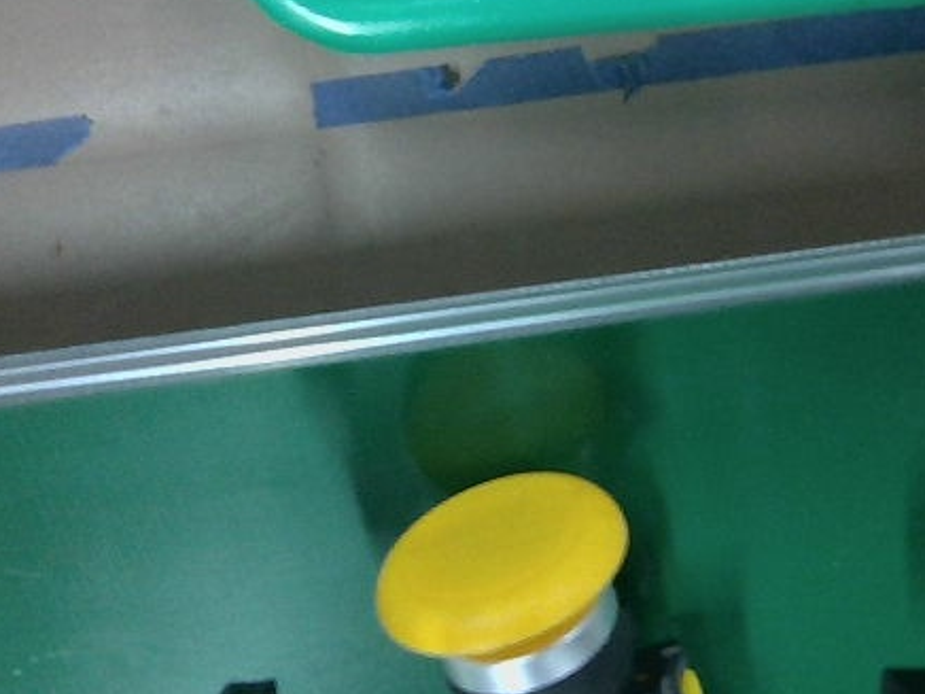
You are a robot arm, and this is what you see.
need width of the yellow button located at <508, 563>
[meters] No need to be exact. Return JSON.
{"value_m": 0.03}
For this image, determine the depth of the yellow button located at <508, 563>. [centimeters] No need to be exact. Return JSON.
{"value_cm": 15}
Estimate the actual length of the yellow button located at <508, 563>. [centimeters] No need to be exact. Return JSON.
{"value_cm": 4}
